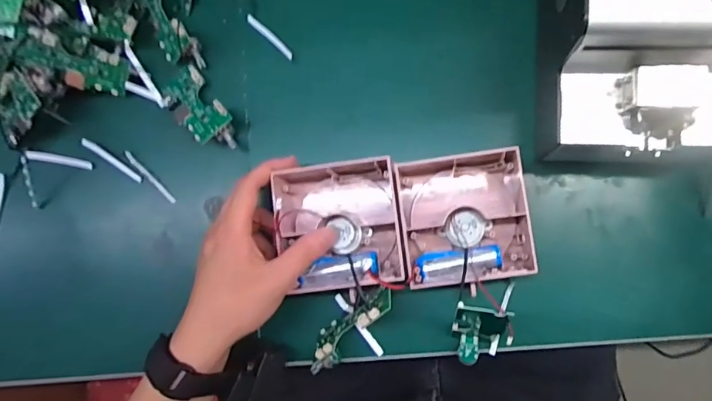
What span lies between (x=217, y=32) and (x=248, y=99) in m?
0.069

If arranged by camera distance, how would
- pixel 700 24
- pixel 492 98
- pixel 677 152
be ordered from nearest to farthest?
pixel 700 24 < pixel 677 152 < pixel 492 98

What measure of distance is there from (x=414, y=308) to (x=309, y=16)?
32.0 centimetres

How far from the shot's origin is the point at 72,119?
0.471m

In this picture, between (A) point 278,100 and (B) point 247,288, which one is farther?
(A) point 278,100

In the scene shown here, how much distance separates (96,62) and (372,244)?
0.297m

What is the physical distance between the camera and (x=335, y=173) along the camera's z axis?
407mm

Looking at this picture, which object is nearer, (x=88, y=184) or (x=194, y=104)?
(x=194, y=104)

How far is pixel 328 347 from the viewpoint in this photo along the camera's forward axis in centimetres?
38.7

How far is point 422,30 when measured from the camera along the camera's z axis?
562mm

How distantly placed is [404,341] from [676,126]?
269mm

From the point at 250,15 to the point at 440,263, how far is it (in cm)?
29.4

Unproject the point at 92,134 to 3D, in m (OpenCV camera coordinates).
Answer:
(-0.250, -0.064, 0.478)

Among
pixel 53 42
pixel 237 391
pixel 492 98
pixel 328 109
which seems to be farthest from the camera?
pixel 492 98

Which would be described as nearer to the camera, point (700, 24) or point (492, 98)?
point (700, 24)

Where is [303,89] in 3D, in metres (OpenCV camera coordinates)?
(-0.055, -0.120, 0.514)

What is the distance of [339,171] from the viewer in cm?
41.1

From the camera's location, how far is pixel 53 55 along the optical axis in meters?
0.434

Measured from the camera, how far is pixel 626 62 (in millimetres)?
312

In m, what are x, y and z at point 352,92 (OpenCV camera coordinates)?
(-0.001, -0.128, 0.552)

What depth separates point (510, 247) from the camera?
1.266 ft

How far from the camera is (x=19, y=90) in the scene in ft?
1.444

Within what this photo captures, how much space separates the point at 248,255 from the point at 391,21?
1.094 ft
